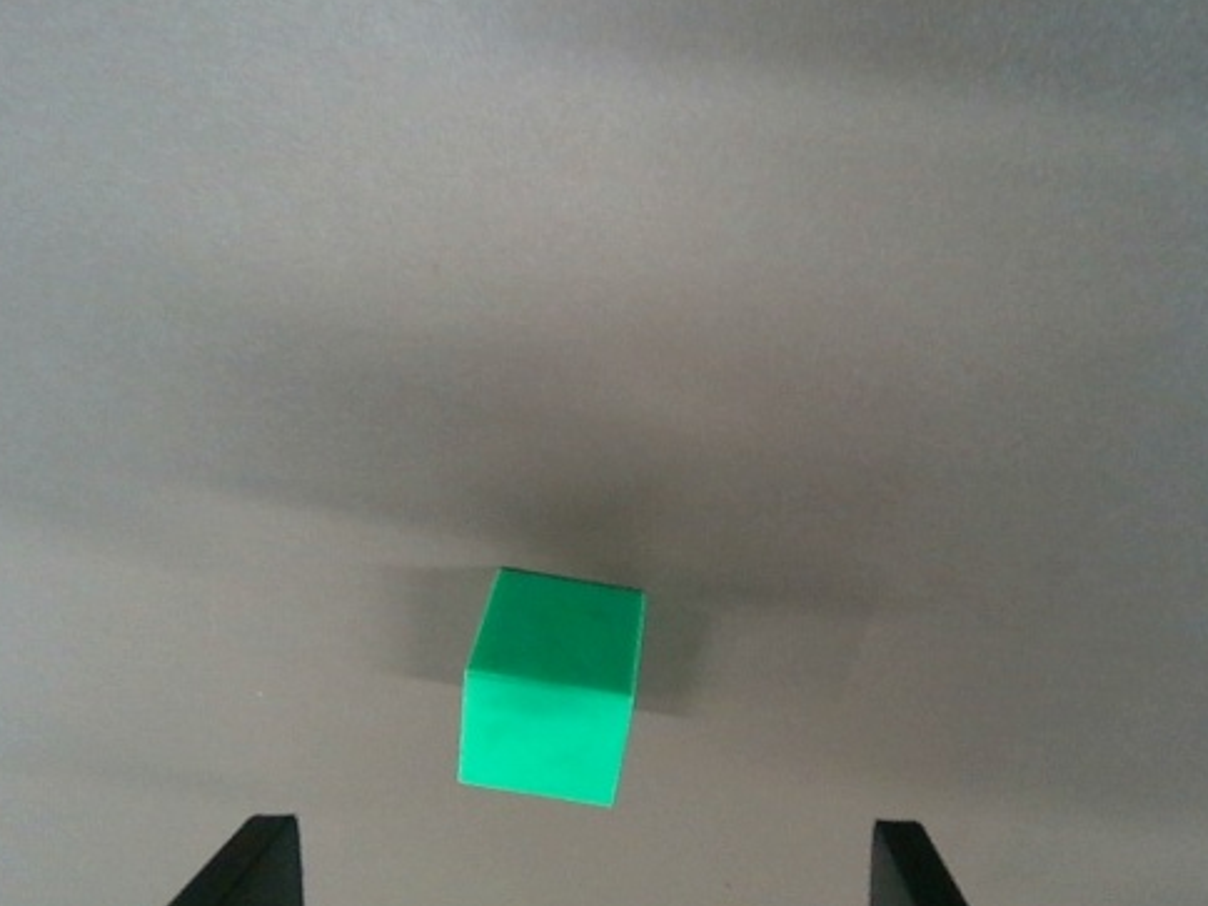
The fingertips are 7.2 centimeters off the work surface.
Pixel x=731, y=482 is 0.0 centimeters above the work surface.
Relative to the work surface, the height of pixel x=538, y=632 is 1.6 centimeters.
